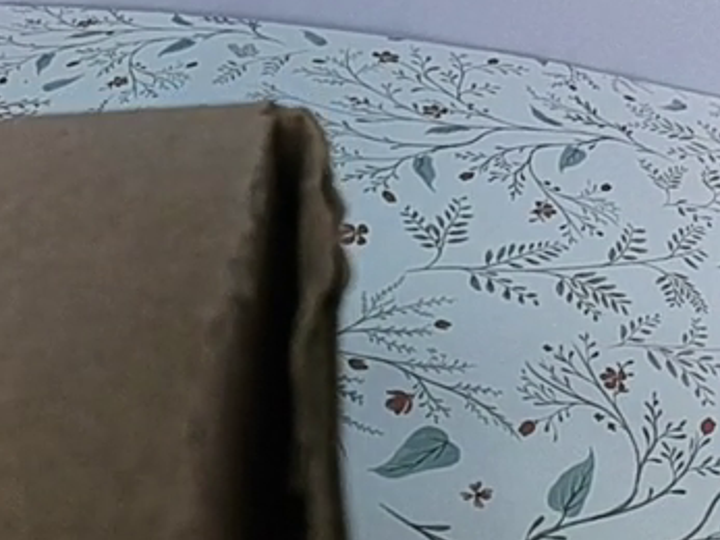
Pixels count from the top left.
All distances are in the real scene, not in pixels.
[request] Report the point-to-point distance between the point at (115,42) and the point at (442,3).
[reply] around 244 mm
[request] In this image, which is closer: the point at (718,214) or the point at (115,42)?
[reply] the point at (718,214)
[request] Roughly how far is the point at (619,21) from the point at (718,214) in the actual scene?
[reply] around 177 mm
